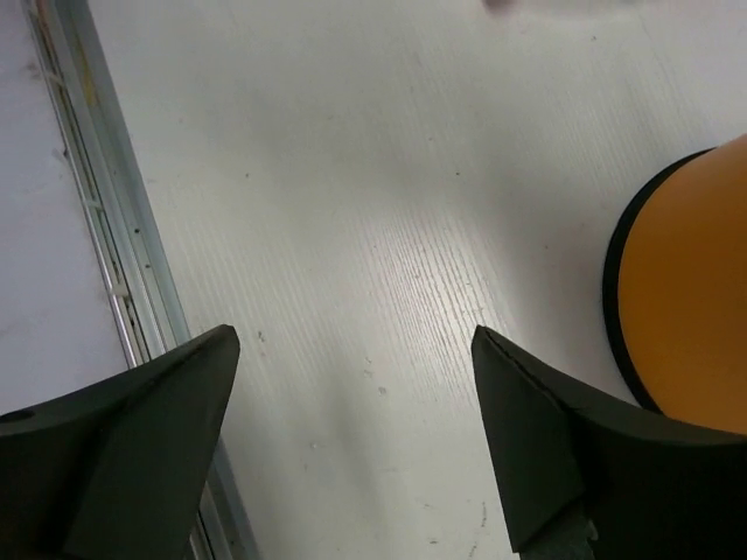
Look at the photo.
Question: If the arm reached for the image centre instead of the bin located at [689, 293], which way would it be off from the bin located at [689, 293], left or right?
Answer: left

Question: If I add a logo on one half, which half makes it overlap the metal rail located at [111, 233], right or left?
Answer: left

